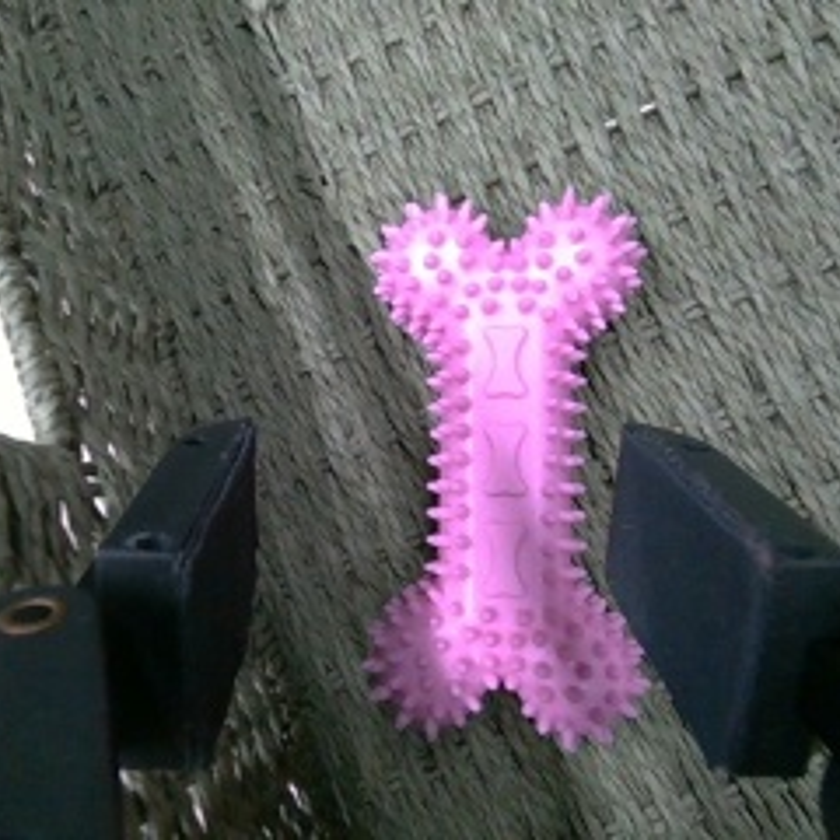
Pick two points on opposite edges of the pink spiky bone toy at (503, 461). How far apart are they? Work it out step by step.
Physical size ≈ 9.3 cm
Endpoints: (500, 240), (507, 692)
Apparent size = √((507 − 500)² + (692 − 240)²) = 452 px
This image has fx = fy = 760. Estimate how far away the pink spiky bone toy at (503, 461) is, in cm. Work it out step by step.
Depth = focal length × physical size / apparent size = 760 × 9.3 / 452 = 15.6 cm
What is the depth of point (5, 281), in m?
0.136
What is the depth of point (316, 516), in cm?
19.2
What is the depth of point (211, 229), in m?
0.204
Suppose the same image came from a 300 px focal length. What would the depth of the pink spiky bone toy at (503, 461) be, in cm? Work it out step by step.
Depth = focal length × physical size / apparent size = 300 × 9.3 / 452 = 6.2 cm
